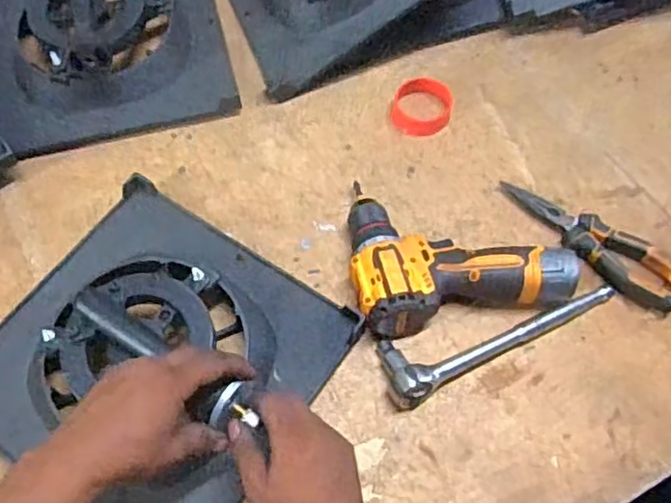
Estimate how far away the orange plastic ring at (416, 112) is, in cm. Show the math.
Edge pixels: (389, 106), (453, 106)
Actual size across the line of sight ≈ 7.4 cm
Size in pixels = 453 - 389 = 64 px
Focal length ≈ 640 px
Distance = focal length * actual size / size in pixels = 640 * 7.4 / 64 = 74.0 cm
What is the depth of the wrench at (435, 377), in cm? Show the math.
Edge pixels: (376, 352), (614, 293)
Actual size across the line of sight ≈ 23.5 cm
Size in pixels = sqrt((614 - 376)^2 + (352 - 293)^2) = 245 px
Distance = focal length * actual size / size in pixels = 640 * 23.5 / 245 = 61.4 cm
